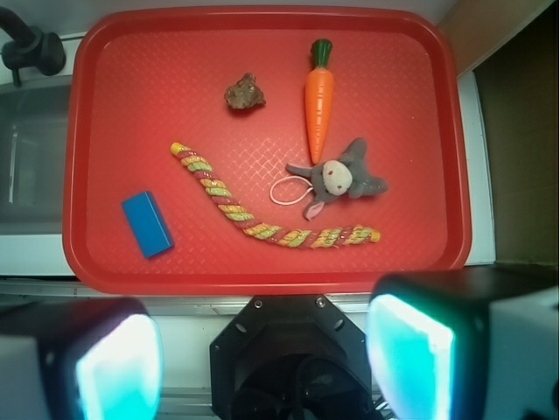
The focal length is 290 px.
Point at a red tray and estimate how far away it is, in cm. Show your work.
Position in the image: (262, 262)
Endpoints: (67, 150), (464, 150)
Span in pixels = 464 − 67 = 397 px
Physical span ≈ 41.3 cm
Distance from the camera = focal length × physical span / span in pixels = 290 × 41.3 / 397 = 30.2 cm
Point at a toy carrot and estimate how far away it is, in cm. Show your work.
Position in the image: (319, 96)
Endpoints: (313, 164), (322, 40)
Span in pixels = √((322 − 313)² + (164 − 40)²) = 124 px
Physical span ≈ 12.7 cm
Distance from the camera = focal length × physical span / span in pixels = 290 × 12.7 / 124 = 29.7 cm
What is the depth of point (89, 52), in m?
0.299
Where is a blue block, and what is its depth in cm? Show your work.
Position in the image: (147, 224)
Endpoints: (134, 196), (160, 253)
Span in pixels = √((160 − 134)² + (253 − 196)²) = 63 px
Physical span ≈ 6.2 cm
Distance from the camera = focal length × physical span / span in pixels = 290 × 6.2 / 63 = 28.5 cm
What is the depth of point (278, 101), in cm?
30.3
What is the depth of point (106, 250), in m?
0.288
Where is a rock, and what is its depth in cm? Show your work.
Position in the image: (244, 92)
Endpoints: (227, 104), (258, 87)
Span in pixels = √((258 − 227)² + (104 − 87)²) = 35 px
Physical span ≈ 3.5 cm
Distance from the camera = focal length × physical span / span in pixels = 290 × 3.5 / 35 = 29.0 cm
